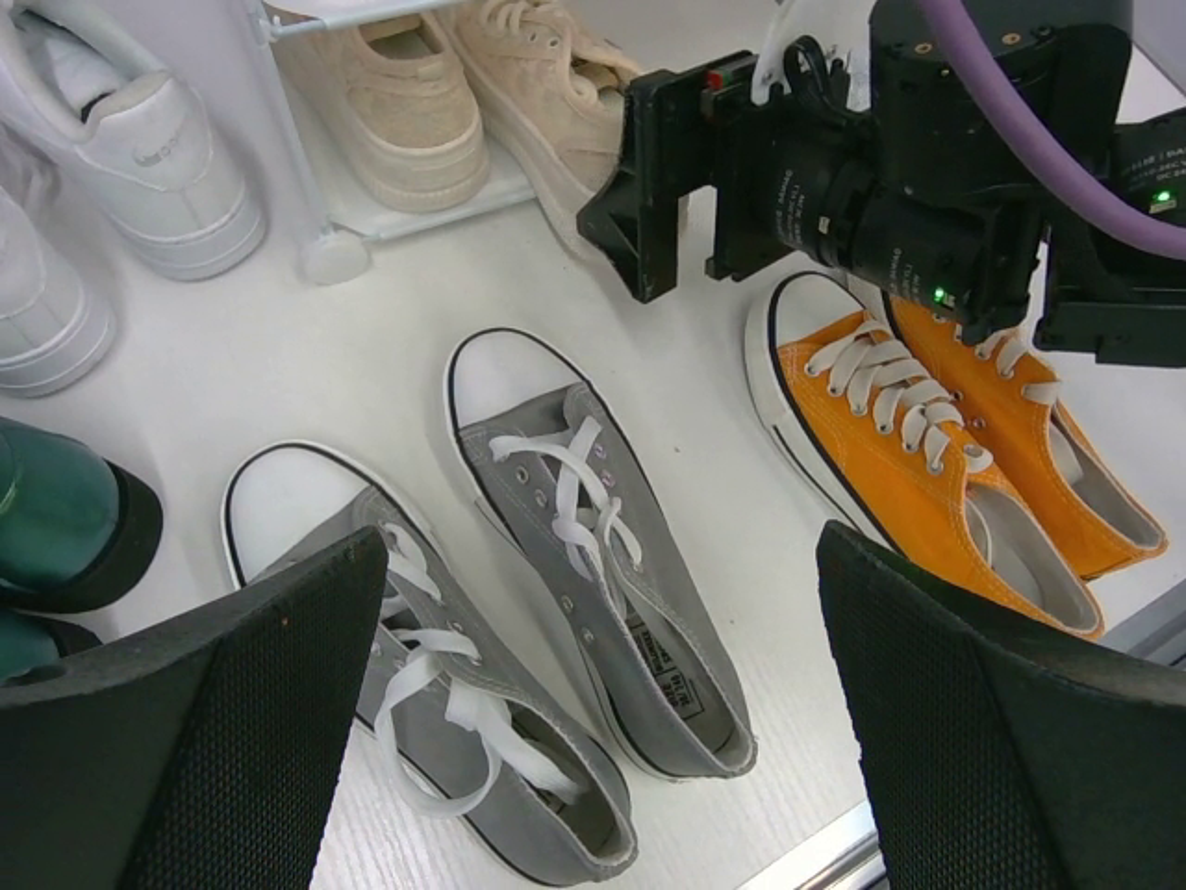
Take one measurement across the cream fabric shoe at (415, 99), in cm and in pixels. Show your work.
Actual size ~ 8.3 cm
Edge pixels: (335, 140), (464, 75)
Size in pixels = sqrt((464 - 335)**2 + (140 - 75)**2) = 144 px
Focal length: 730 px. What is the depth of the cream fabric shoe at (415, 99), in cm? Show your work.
Distance from the camera = focal length * actual size / size in pixels = 730 * 8.3 / 144 = 42.1 cm
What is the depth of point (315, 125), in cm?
41.2
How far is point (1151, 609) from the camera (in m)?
0.42
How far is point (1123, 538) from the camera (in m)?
0.36
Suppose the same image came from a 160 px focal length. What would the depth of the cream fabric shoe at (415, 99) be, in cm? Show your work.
Distance from the camera = focal length * actual size / size in pixels = 160 * 8.3 / 144 = 9.2 cm
